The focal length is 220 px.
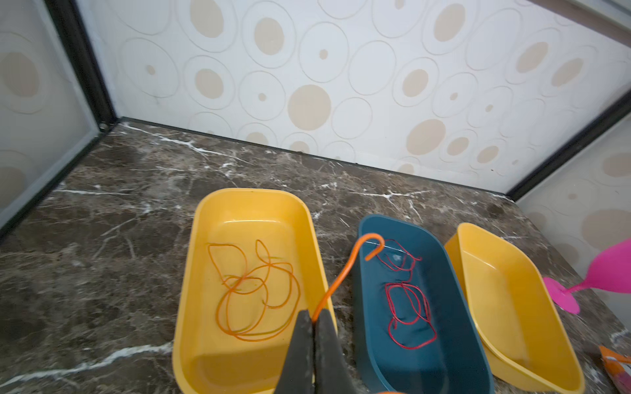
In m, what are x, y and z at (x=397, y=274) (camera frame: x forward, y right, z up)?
(0.396, 0.152, -0.131)

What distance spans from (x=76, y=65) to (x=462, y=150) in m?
0.905

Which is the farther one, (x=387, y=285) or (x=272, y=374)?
(x=387, y=285)

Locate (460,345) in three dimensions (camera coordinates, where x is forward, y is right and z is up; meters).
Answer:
(0.303, 0.203, -0.192)

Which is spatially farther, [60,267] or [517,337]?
[517,337]

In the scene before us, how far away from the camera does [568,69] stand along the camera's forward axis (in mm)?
504

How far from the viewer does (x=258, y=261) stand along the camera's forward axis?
1.114ft

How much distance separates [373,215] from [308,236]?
126 millimetres

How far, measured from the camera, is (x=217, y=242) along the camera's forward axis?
1.116ft

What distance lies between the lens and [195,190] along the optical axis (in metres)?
0.399

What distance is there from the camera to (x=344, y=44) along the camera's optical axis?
44.4 cm

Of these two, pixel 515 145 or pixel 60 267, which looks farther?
pixel 515 145

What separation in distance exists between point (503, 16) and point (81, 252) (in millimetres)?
790

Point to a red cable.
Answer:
[409, 307]

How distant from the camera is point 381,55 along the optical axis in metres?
0.462

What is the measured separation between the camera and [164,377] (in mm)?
233

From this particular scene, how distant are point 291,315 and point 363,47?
48.0cm

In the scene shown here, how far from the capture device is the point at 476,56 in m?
0.475
